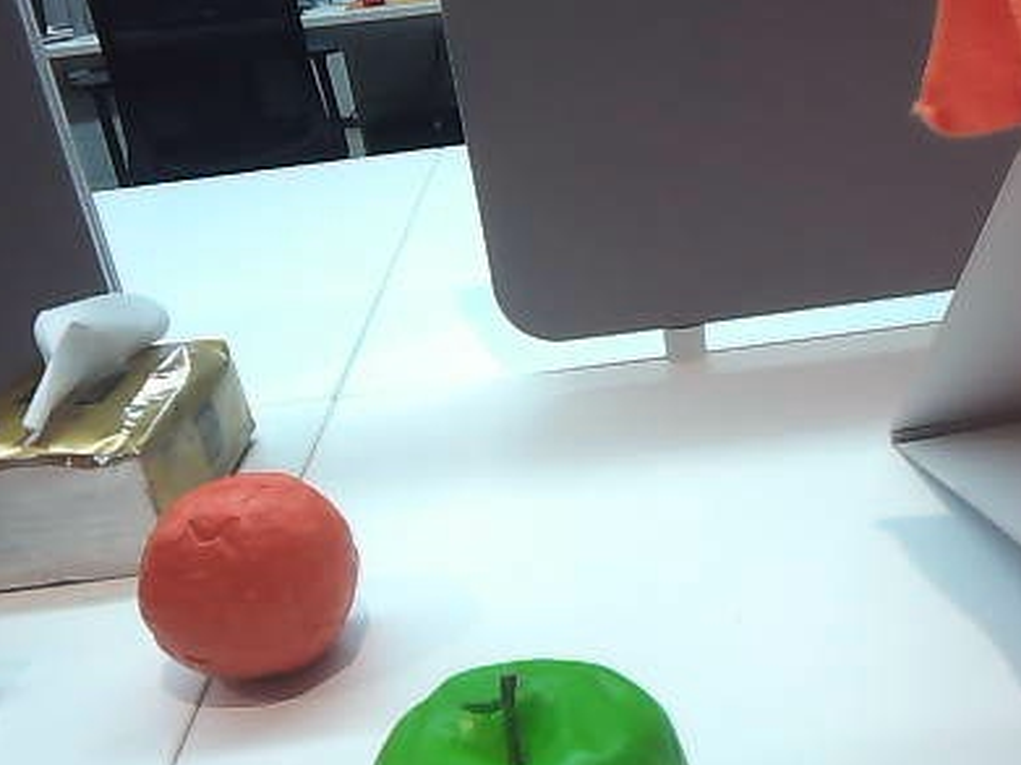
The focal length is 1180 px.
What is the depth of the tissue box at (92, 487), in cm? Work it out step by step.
Physical size ≈ 7.7 cm
Opposite edges: (64, 408), (123, 575)
Size in pixels = sqrt((123 - 64)^2 + (575 - 408)^2) = 177 px
Depth = focal length * physical size / size in pixels = 1180 * 7.7 / 177 = 51.3 cm
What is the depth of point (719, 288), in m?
0.644
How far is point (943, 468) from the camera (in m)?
0.495
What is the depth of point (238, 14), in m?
2.721
